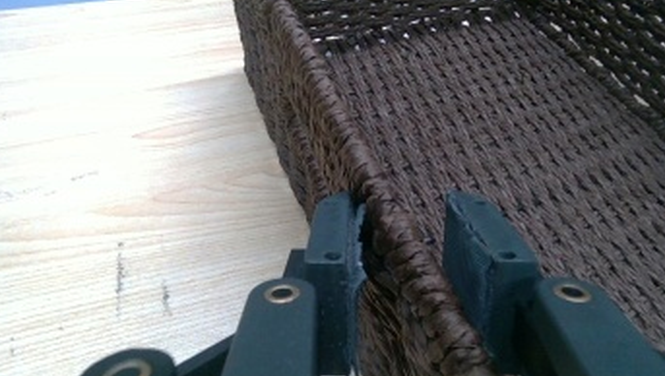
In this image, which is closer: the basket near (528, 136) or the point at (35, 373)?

The point at (35, 373)

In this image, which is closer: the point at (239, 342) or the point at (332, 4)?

The point at (239, 342)

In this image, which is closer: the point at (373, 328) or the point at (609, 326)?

The point at (609, 326)

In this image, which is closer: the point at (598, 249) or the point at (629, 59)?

The point at (598, 249)

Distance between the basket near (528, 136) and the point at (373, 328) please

Approximately 19.8 centimeters

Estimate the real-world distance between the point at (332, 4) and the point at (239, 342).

Approximately 27.9 centimeters

